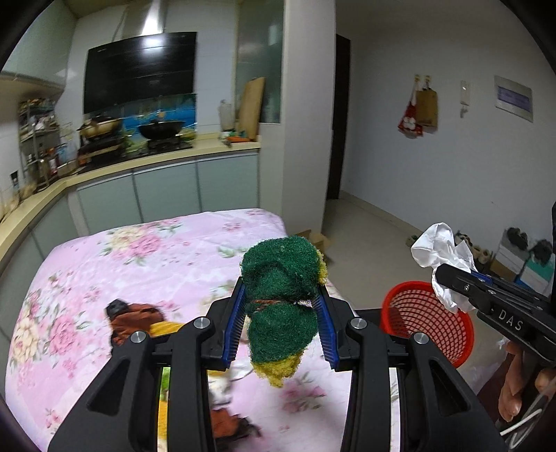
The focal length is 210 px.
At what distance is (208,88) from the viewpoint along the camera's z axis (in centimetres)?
131.5

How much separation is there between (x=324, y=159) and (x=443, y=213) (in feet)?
4.248

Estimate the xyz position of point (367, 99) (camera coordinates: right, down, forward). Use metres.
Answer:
(0.950, -1.397, 1.822)

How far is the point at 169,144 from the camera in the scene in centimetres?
116.4

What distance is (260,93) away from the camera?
3.413 ft

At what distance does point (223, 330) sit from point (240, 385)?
17.9 centimetres

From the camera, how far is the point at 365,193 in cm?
228.1

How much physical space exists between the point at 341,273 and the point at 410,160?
1.296m

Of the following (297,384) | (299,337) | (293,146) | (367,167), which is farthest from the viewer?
(367,167)

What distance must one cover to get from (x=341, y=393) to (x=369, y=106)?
2.404 meters

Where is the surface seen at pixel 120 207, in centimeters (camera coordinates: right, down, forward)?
(-85.2, -12.7, 92.9)

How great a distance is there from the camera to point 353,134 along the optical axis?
2.160 meters

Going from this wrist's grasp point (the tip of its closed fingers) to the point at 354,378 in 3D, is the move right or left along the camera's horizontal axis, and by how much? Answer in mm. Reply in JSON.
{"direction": "right", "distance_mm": 26}

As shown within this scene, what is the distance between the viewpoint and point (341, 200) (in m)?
2.503

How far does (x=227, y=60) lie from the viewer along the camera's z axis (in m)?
1.257

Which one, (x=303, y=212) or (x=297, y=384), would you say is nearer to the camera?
(x=297, y=384)

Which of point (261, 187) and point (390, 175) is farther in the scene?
point (390, 175)

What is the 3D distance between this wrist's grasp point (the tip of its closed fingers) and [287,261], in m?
0.041

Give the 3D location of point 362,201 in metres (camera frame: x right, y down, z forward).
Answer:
(0.986, -0.339, 2.330)

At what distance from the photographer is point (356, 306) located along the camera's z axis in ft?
3.681

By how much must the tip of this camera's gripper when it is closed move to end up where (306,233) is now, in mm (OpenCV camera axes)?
(178, -18, 1195)

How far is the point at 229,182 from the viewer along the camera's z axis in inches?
47.93

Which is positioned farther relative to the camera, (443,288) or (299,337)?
(443,288)

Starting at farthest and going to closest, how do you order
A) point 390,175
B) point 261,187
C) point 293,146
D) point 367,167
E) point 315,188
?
point 367,167 → point 390,175 → point 261,187 → point 315,188 → point 293,146

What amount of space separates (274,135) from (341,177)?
168.8 centimetres

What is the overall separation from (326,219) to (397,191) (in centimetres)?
80.3

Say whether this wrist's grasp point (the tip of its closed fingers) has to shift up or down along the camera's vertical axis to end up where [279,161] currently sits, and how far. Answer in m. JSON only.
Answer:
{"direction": "up", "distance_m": 0.396}
